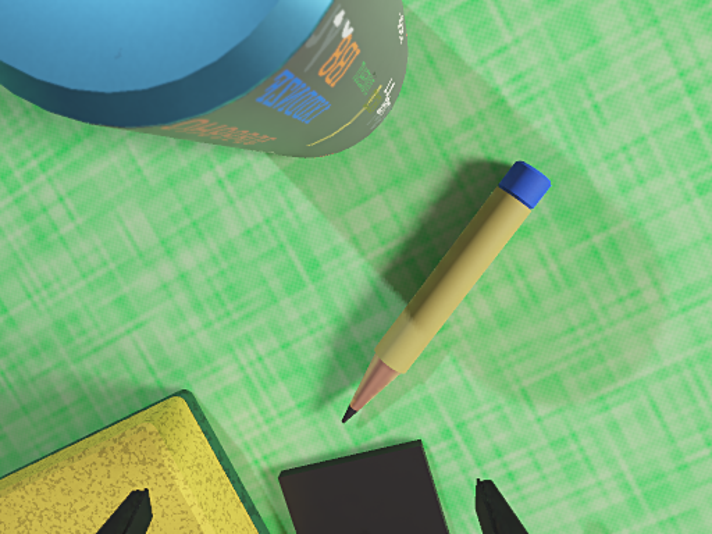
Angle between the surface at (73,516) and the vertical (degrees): 90
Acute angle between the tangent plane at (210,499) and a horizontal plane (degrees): 90
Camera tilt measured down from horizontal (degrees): 78
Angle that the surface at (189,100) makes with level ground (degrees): 45
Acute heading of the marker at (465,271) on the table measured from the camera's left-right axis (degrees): 55
